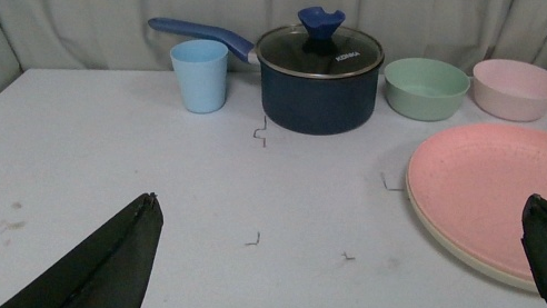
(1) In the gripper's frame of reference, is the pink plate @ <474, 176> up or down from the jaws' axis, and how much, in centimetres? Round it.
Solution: down: 25 centimeters
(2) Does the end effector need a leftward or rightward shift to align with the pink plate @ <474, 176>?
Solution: right
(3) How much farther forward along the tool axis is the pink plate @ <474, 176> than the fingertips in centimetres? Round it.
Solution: about 31 centimeters
